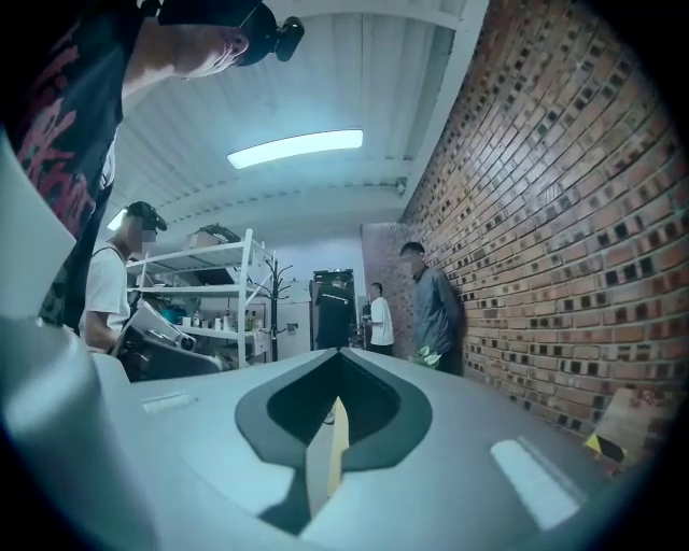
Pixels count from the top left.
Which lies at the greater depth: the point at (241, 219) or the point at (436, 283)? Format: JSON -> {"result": "point at (241, 219)"}
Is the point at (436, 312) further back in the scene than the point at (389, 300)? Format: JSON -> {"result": false}
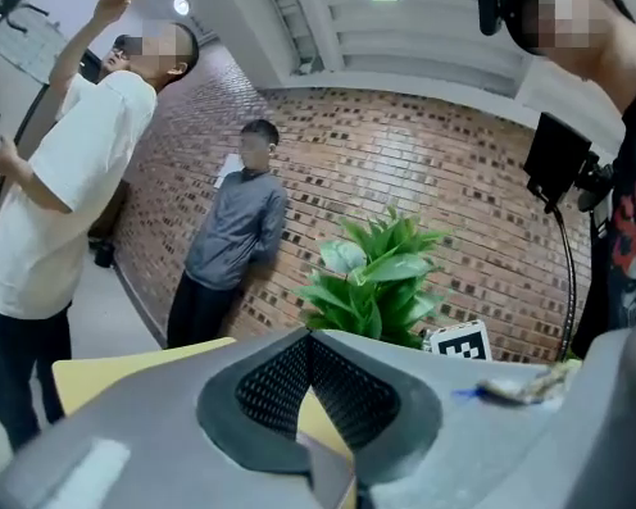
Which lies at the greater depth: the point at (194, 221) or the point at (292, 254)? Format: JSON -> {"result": "point at (194, 221)"}
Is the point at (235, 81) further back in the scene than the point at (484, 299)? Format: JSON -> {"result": true}
